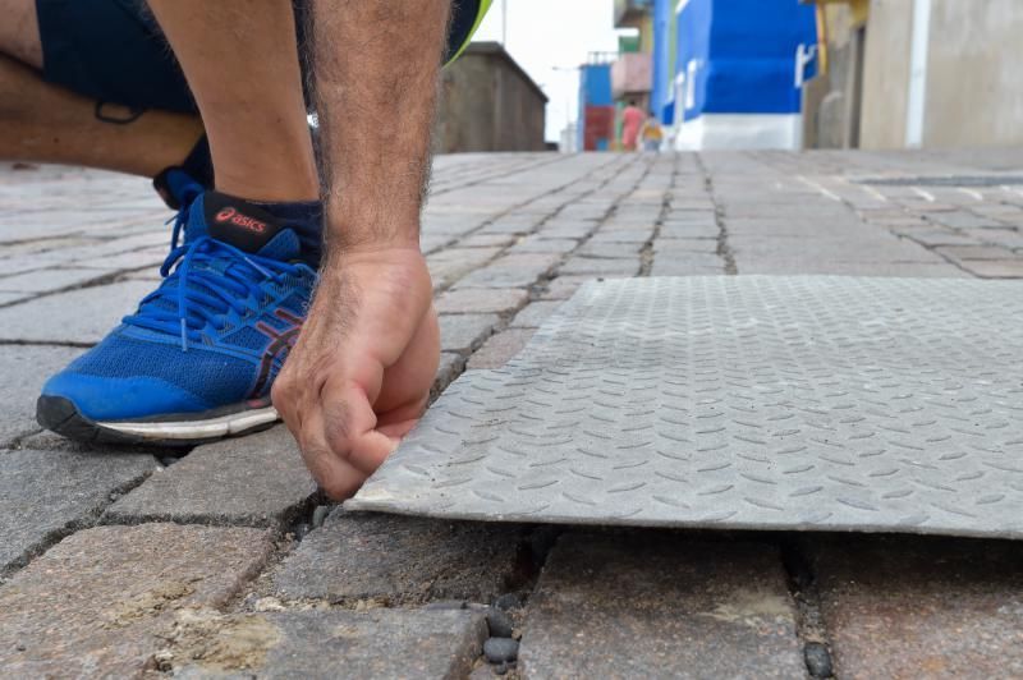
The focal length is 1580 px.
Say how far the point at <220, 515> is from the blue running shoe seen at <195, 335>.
The point at <220, 515> and the blue running shoe seen at <195, 335> are 18.0 centimetres apart.
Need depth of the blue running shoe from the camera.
The range from the camera to the blue running shoe is 102.0 centimetres.
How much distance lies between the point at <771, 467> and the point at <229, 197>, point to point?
The actual distance between the point at <771, 467> and the point at <229, 197> is close to 44.3 centimetres.
